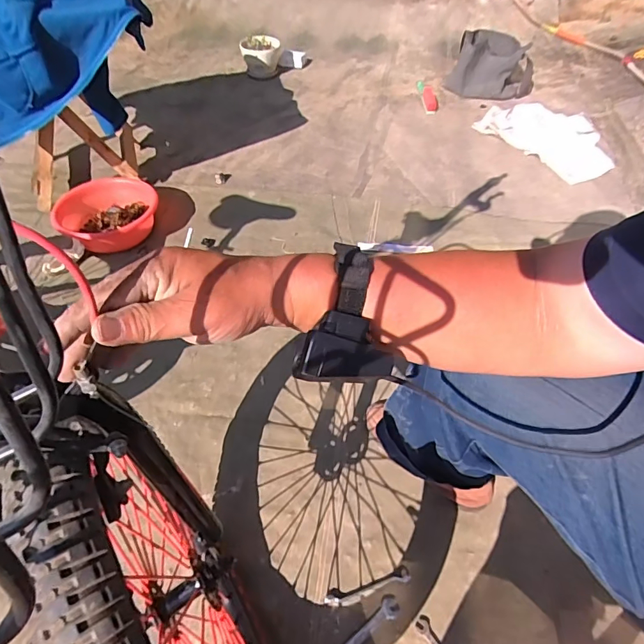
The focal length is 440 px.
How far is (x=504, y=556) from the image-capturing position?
0.721m

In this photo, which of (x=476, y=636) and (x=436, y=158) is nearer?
(x=476, y=636)

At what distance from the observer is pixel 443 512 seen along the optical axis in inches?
29.47

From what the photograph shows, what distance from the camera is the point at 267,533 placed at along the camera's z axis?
0.741 m

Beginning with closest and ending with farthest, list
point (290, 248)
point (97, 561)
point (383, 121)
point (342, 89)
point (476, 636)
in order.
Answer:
point (97, 561) → point (476, 636) → point (290, 248) → point (383, 121) → point (342, 89)

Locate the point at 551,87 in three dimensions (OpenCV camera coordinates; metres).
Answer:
(0.852, -0.873, 1.643)

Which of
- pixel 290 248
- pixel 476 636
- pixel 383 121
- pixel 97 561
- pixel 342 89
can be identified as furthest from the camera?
pixel 342 89

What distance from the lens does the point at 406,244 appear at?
3.920ft

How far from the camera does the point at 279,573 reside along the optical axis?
0.703 metres

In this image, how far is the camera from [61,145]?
1565 mm

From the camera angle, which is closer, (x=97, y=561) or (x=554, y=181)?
(x=97, y=561)

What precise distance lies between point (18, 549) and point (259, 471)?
0.564 meters

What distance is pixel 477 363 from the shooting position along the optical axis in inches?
13.36

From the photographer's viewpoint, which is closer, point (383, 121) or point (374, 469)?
point (374, 469)

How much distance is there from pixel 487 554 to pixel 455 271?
23.39 inches

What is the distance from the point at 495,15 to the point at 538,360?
2082 mm

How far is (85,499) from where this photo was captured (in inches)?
11.44

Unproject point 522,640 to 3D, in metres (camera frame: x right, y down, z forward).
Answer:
(0.291, 0.462, 0.641)

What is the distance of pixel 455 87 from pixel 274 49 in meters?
0.760

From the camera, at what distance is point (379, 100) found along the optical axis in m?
1.670

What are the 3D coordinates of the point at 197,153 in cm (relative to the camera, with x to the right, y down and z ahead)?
(-41.9, -56.7, 148.8)

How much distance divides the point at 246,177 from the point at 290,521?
1032mm

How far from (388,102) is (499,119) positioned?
407 millimetres
